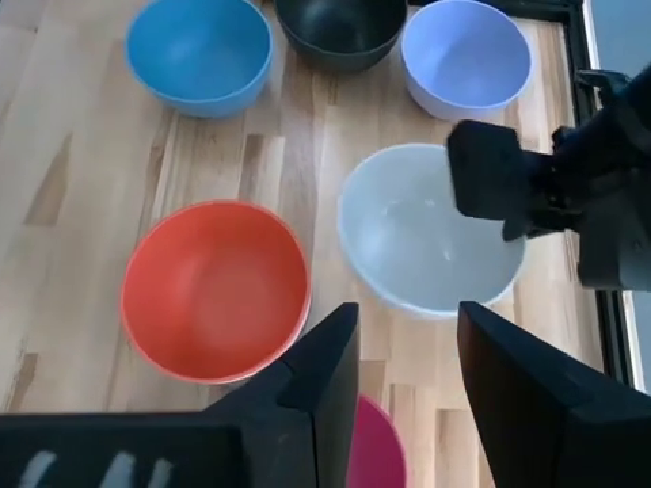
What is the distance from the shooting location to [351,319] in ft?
0.31

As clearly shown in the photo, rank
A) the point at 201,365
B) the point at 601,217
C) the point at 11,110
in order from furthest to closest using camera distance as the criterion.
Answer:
the point at 11,110 → the point at 201,365 → the point at 601,217

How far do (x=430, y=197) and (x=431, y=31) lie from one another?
0.784ft

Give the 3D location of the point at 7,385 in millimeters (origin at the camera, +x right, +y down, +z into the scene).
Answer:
(-293, 132, 440)

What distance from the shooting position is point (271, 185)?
19.80 inches

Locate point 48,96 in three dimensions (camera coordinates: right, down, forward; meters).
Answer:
(-0.315, -0.168, 0.536)

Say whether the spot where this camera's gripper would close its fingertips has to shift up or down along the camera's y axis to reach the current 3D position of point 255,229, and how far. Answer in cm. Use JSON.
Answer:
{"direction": "up", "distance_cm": 3.2}

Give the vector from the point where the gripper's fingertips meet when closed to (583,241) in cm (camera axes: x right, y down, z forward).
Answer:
(13.7, -2.0, 14.8)

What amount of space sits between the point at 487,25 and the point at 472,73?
56mm

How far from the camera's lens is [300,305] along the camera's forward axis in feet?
1.28

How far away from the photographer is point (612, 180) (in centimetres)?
23.9

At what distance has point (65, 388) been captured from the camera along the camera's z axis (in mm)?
438

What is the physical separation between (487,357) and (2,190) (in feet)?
1.85

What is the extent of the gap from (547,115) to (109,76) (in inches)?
21.19

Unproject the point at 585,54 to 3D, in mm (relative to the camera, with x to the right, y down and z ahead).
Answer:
(350, -256, 555)

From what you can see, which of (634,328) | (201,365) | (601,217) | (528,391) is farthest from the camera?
(634,328)

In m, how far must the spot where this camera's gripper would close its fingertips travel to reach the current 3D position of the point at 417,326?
0.36

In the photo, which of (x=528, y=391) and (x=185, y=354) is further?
(x=185, y=354)

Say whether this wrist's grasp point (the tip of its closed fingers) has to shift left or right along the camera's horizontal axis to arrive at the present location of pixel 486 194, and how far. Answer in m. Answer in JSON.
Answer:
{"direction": "right", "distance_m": 0.075}

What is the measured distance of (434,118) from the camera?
20.92 inches

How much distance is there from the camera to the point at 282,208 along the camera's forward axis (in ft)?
1.62

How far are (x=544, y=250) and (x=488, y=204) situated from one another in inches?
10.57

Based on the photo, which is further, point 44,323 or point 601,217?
point 44,323

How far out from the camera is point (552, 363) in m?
0.07

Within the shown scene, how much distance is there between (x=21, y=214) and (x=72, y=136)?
101 mm

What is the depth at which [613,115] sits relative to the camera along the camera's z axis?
236 mm
